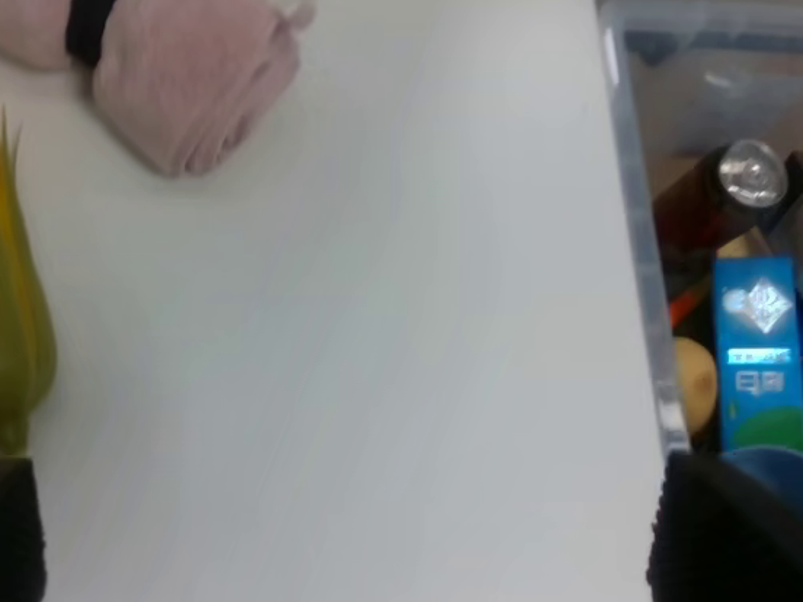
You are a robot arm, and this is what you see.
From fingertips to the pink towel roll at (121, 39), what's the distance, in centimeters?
About 34.1 centimeters
